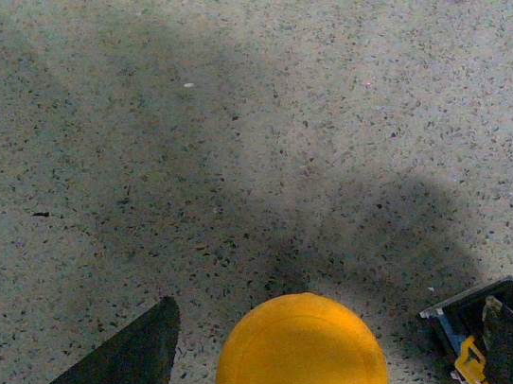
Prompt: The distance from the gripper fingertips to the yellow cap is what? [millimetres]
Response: 27mm away.

